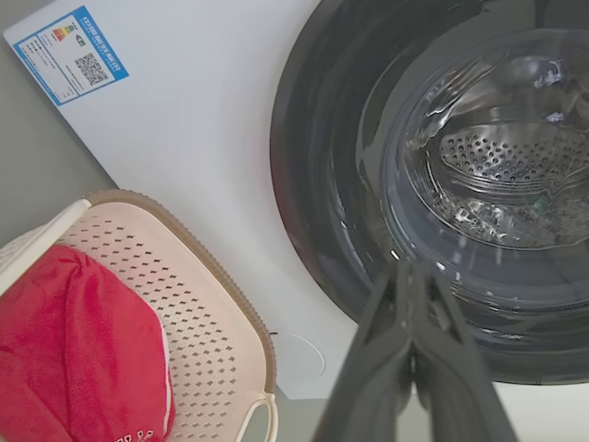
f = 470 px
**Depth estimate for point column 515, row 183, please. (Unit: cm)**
43.7 centimeters

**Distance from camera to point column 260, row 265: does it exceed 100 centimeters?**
Nope

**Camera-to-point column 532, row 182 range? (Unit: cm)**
43.0 centimeters

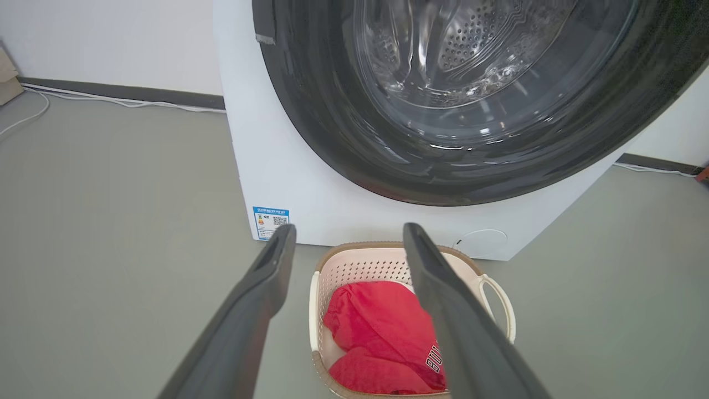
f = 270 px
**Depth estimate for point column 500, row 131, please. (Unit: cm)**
38.6 centimeters

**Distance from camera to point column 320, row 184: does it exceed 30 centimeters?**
Yep

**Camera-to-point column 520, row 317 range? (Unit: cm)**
56.5 centimeters

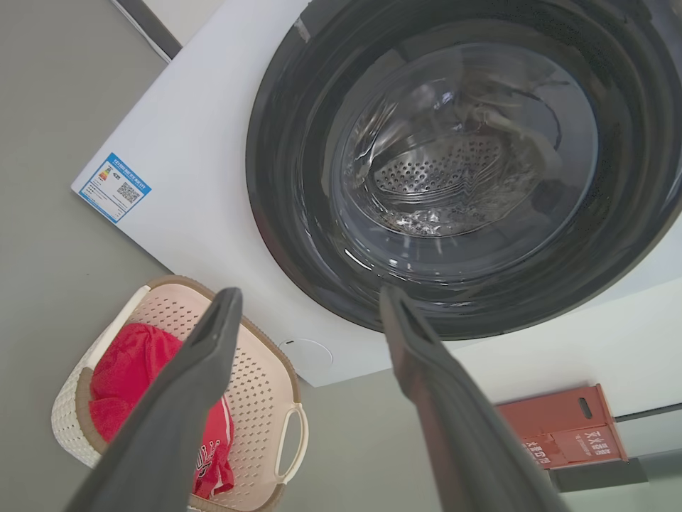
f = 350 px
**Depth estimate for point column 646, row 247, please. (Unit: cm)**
42.3 centimeters

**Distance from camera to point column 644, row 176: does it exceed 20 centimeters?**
Yep

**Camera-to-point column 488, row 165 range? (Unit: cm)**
44.8 centimeters

